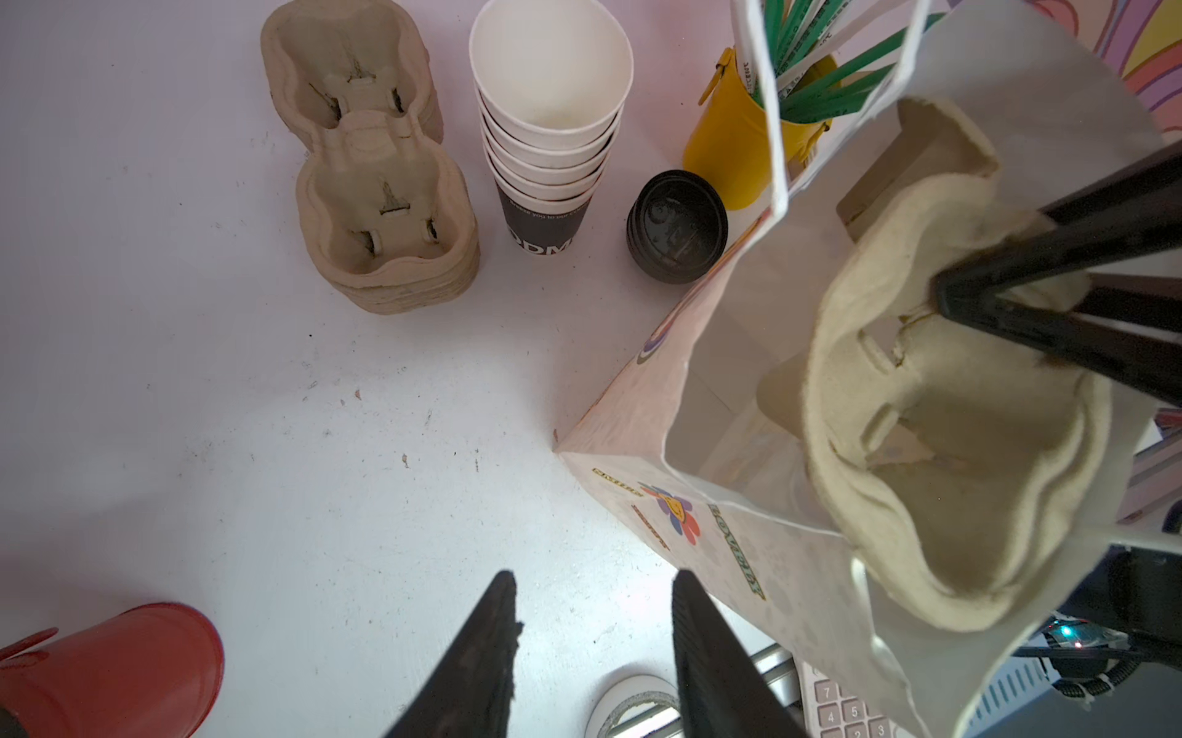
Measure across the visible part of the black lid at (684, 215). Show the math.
Real span ≈ 9.6 cm
Edges: (651, 275), (705, 181)
Span in pixels = sqrt((705 - 651)^2 + (275 - 181)^2) = 108 px
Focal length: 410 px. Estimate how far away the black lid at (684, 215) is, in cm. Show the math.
Depth = focal length * real span / span in pixels = 410 * 9.6 / 108 = 36.4 cm
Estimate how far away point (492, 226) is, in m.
0.383
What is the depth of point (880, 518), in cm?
10.4
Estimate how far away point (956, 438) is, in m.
0.147
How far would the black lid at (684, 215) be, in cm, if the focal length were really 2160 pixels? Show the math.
Depth = focal length * real span / span in pixels = 2160 * 9.6 / 108 = 192.0 cm
